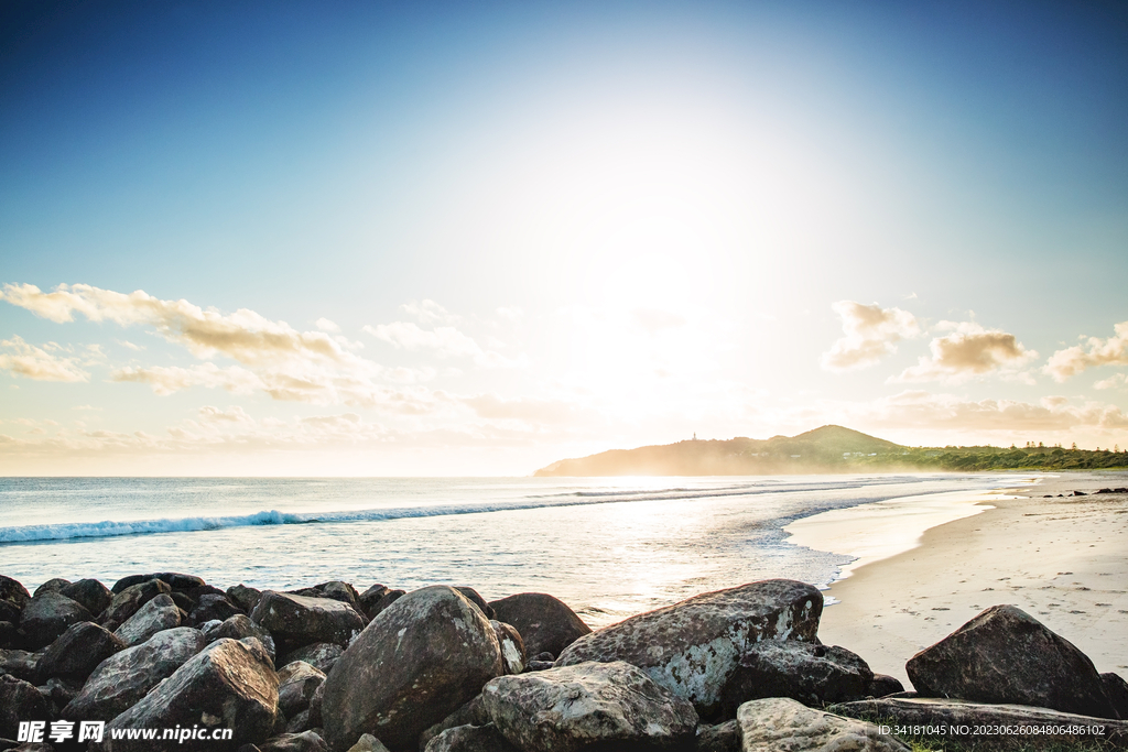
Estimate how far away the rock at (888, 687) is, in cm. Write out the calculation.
Endpoints: (868, 688), (904, 688)
Real size ≈ 31.6 cm
Apparent size = 904 - 868 = 36 px
Focal length ≈ 580 px
Depth = focal length * real size / apparent size = 580 * 31.6 / 36 = 509.1 cm
